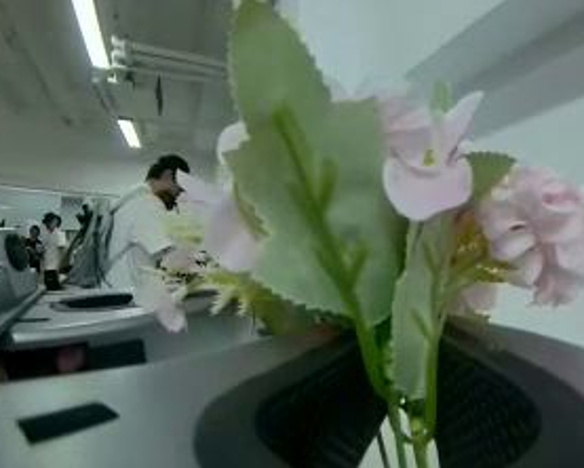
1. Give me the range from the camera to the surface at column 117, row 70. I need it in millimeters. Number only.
2972
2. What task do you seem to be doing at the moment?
Probably handling or arranging flowers
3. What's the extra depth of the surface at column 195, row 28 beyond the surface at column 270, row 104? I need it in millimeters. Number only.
2615
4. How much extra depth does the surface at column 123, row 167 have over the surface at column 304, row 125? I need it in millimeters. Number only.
5329
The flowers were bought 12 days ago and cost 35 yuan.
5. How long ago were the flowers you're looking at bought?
12 days ago
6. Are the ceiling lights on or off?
The ceiling lights are on.
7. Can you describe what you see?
Pale pink flowers with green leaves are right in front of me, and behind them is a white room with ceiling lights, grey surfaces and a few people, one wearing a dark cap and a white top.
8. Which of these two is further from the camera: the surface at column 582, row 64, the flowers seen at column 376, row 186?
surface at column 582, row 64
